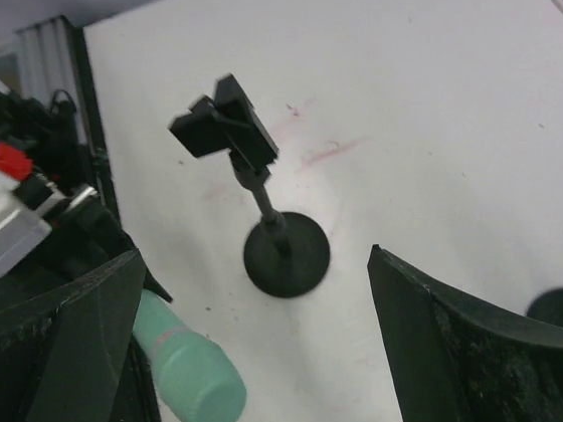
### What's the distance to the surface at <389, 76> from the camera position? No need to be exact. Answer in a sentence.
From where the picture was taken, the surface at <389, 76> is about 57 centimeters away.

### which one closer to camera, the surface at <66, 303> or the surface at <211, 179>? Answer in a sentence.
Comparing the surface at <66, 303> and the surface at <211, 179>, the smaller distance from the camera belongs to the surface at <66, 303>.

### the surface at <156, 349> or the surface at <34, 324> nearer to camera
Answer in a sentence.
The surface at <156, 349> and the surface at <34, 324> differ in depth, and the closer of them is the surface at <34, 324>.

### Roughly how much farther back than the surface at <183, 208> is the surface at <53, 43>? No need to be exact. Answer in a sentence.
The range offset of the surface at <53, 43> beyond the surface at <183, 208> is 13 centimeters.

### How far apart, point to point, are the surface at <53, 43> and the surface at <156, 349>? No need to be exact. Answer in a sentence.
The 3D distance between the surface at <53, 43> and the surface at <156, 349> comes to 64 centimeters.

